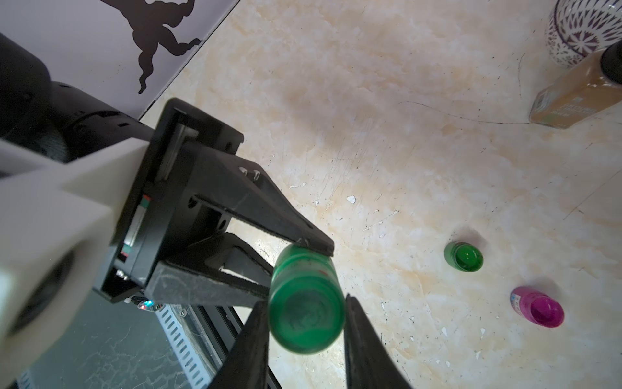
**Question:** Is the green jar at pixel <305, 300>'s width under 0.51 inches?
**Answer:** no

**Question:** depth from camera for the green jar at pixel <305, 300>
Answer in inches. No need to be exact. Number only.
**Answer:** 3

